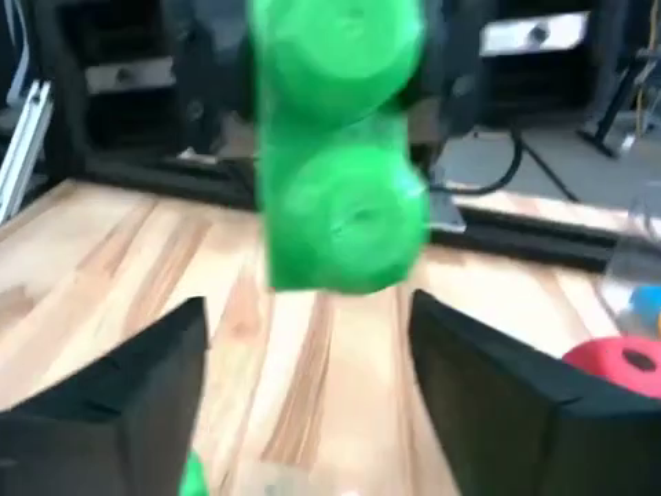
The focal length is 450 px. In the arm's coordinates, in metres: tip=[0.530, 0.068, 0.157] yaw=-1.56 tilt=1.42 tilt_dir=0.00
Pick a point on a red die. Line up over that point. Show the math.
Red die: at (641, 364)
Spot straight below the gripper: (316, 318)
Error right in the picture ~ 0.187 m
Error up in the picture ~ 0.084 m, after correcting for the viewing angle (in raw pixels, the point is below the landing spot)
Picture right, in the arm's axes = (cos(yaw), sin(yaw)) = (cos(-1.56), sin(-1.56)) = (0.011, -1.000)
Picture up, in the arm's axes = (-sin(yaw), cos(yaw)) = (1.000, 0.011)
Move = error right * picture right + error up * picture up = 0.187 * (0.011, -1.000) + 0.084 * (1.000, 0.011) = (0.086, -0.186) m
Target = tip + move = (0.530, 0.068) + (0.086, -0.186) = (0.616, -0.118) m
Length of the move = sqrt(0.086**2 + (-0.186)**2) = 0.205 m
Already lined up (within 0.02 m)? 0.205 >= 0.02, so no
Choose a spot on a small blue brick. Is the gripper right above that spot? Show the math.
Small blue brick: at (653, 298)
Spot straight below the gripper: (316, 318)
Error right in the picture ~ 0.312 m
Error up in the picture ~ 0.212 m
Picture right, in the arm's axes = (cos(yaw), sin(yaw)) = (cos(-1.56), sin(-1.56)) = (0.011, -1.000)
Picture up, in the arm's axes = (-sin(yaw), cos(yaw)) = (1.000, 0.011)
Move = error right * picture right + error up * picture up = 0.312 * (0.011, -1.000) + 0.212 * (1.000, 0.011) = (0.215, -0.310) m
Target = tip + move = (0.530, 0.068) + (0.215, -0.310) = (0.745, -0.242) m
Length of the move = sqrt(0.215**2 + (-0.310)**2) = 0.377 m
Lined up (within 0.02 m)? 0.377 >= 0.02, so no
